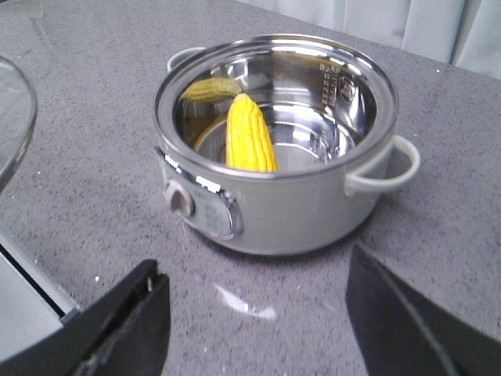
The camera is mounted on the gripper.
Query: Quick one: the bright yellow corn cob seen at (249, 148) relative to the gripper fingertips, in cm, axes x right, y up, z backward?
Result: (-0.2, 6.3, -27.4)
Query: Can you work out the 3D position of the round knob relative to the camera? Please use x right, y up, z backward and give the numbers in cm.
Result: (-6.4, -1.7, -35.5)
